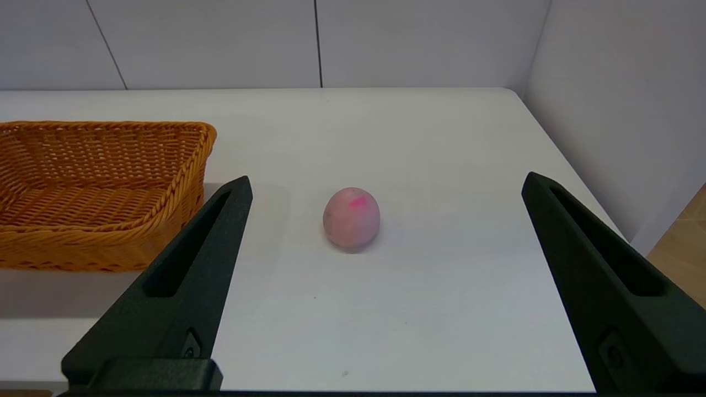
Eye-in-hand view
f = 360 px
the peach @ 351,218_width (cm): 5.7
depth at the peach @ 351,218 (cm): 32.6
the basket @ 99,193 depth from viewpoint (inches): 16.9
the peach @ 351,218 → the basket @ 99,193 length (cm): 32.4
